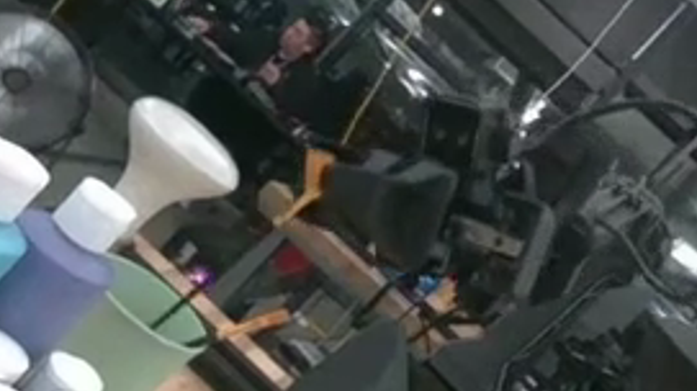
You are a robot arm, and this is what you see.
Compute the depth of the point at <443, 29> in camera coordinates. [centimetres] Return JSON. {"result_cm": 454.9}
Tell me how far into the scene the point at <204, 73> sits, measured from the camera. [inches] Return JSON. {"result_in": 179.3}
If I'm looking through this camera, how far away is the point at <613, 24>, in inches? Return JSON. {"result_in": 175.1}
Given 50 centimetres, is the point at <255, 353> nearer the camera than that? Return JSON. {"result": false}
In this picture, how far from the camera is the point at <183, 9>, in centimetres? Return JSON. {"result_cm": 458.9}
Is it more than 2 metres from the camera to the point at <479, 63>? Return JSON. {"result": true}
